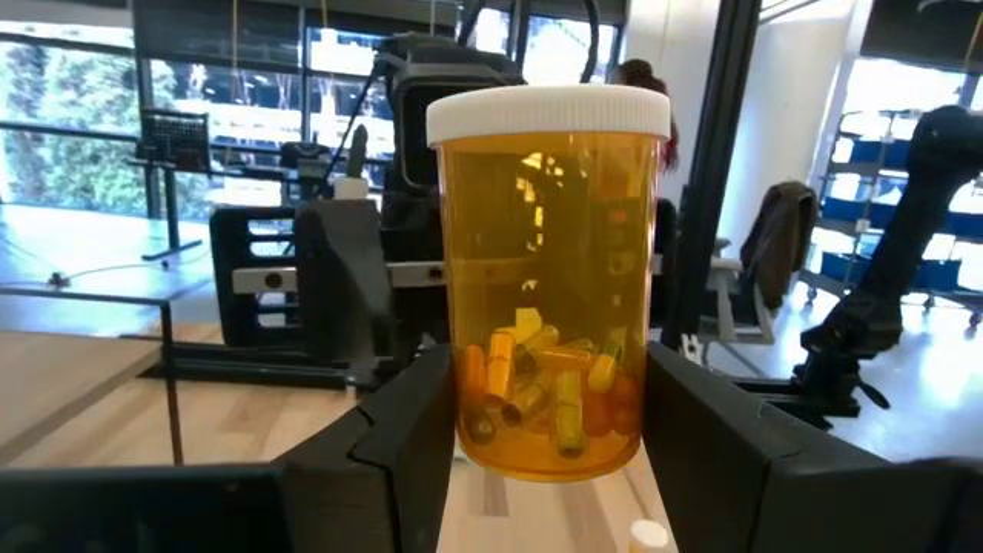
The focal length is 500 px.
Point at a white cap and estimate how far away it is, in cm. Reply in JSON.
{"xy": [578, 108], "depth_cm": 8.0}
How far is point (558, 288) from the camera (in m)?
0.087
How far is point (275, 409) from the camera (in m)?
0.577
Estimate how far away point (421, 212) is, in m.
0.211
